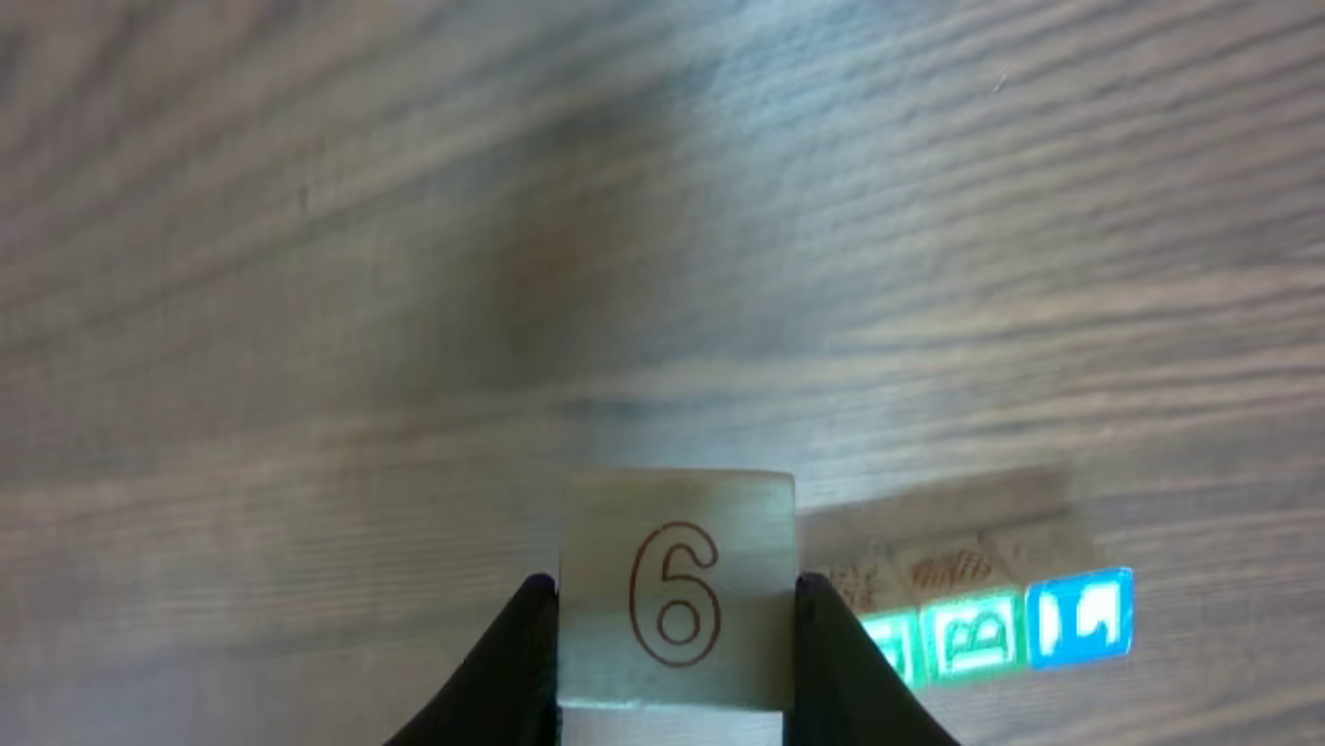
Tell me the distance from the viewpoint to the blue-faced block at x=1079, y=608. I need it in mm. 194
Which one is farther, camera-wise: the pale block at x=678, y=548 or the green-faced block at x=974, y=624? green-faced block
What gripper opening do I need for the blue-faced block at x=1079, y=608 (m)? 0.030
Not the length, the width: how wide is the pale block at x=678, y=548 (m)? 0.029
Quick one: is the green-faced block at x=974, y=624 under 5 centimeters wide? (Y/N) Y
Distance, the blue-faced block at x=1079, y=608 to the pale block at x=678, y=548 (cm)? 16.9
